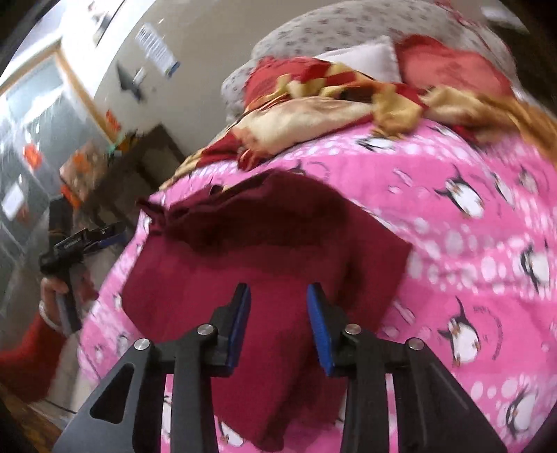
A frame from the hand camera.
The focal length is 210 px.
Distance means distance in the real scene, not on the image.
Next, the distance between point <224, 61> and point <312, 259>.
1392mm
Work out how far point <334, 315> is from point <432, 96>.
378mm
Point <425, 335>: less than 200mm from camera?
yes
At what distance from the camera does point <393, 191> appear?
189mm
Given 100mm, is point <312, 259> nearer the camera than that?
no
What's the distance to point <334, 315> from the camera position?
86mm
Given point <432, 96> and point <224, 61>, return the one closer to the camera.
point <432, 96>
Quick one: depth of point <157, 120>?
1490mm
